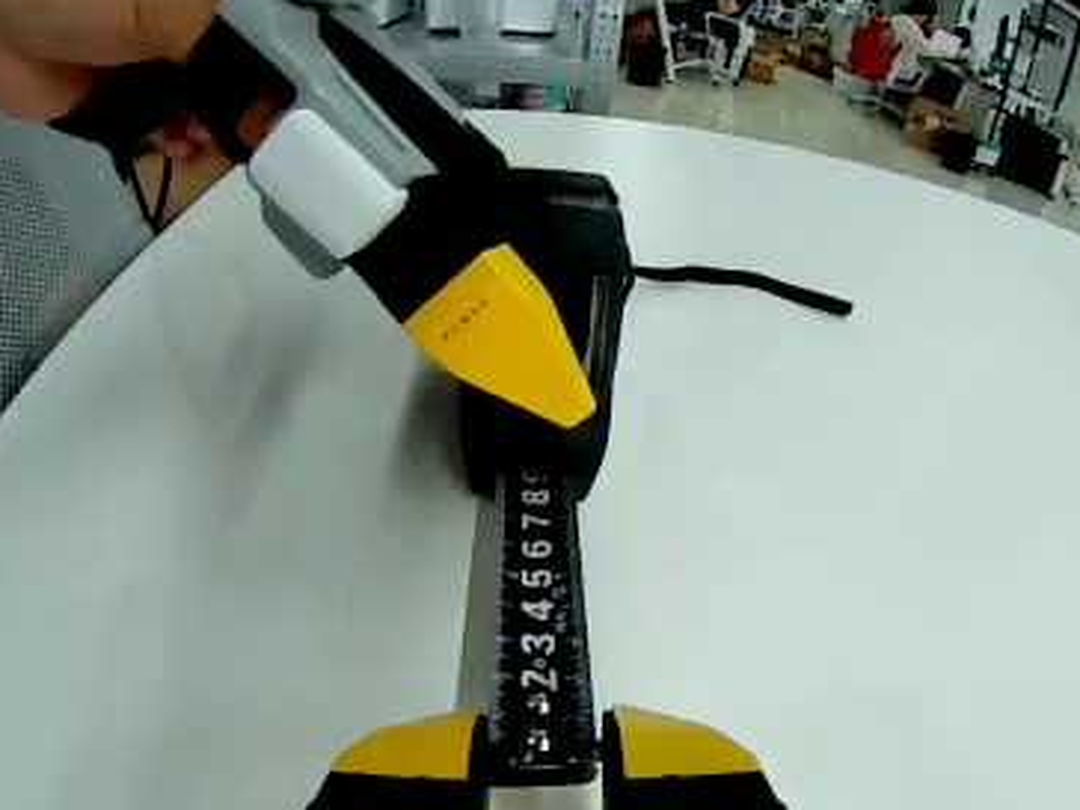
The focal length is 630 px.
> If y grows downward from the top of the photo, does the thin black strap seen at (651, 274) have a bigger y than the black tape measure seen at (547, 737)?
No
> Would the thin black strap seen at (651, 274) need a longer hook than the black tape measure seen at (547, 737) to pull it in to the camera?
Yes
